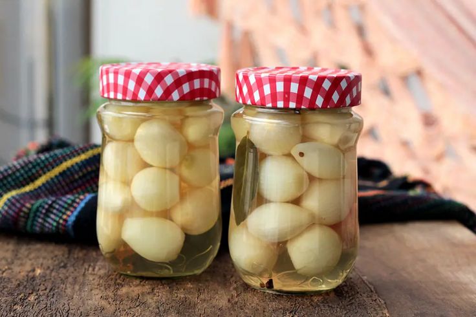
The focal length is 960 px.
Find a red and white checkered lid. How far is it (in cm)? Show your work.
Location: (297, 87)
Endpoints: (235, 85), (361, 89)
Size in pixels = sqrt((361 - 235)^2 + (89 - 85)^2) = 126 px
Actual size: about 6.7 cm
Distance = focal length * actual size / size in pixels = 960 * 6.7 / 126 = 51.0 cm
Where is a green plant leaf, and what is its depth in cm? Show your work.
Location: (244, 178)
Endpoints: (238, 224), (247, 136)
Size in pixels = sqrt((247 - 238)^2 + (224 - 136)^2) = 88 px
Actual size: about 4.9 cm
Distance = focal length * actual size / size in pixels = 960 * 4.9 / 88 = 53.5 cm
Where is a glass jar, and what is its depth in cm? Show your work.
Location: (294, 178)
Endpoints: (292, 292), (300, 67)
Size in pixels = sqrt((300 - 292)^2 + (292 - 67)^2) = 225 px
Actual size: about 12.3 cm
Distance = focal length * actual size / size in pixels = 960 * 12.3 / 225 = 52.5 cm
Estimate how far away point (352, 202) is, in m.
0.540
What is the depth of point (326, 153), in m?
0.520
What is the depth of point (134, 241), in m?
0.553
